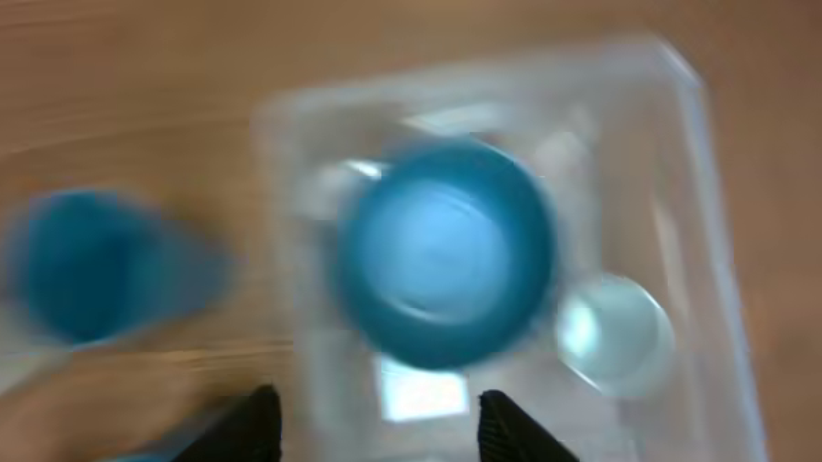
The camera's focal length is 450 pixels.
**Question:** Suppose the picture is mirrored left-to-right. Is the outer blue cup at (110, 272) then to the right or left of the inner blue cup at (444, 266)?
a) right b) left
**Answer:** a

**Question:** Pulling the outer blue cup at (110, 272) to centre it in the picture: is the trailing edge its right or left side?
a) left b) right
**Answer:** a

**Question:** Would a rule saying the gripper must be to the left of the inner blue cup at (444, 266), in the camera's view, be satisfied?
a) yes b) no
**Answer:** a

